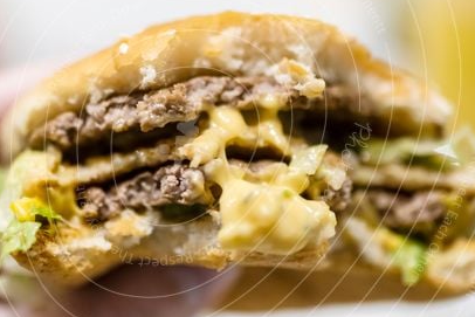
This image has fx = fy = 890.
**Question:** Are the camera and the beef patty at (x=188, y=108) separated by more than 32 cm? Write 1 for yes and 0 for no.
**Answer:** 0

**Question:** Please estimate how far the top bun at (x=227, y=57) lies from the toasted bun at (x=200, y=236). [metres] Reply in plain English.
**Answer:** The distance from the top bun at (x=227, y=57) to the toasted bun at (x=200, y=236) is 0.036 m.

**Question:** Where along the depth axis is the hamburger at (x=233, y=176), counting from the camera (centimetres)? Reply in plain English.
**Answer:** The distance between the lens and the hamburger at (x=233, y=176) is 17.3 cm.

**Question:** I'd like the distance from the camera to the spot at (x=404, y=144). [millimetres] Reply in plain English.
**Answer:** The spot at (x=404, y=144) sits 194 mm from the camera.

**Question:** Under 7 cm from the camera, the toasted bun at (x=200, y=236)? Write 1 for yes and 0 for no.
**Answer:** 0

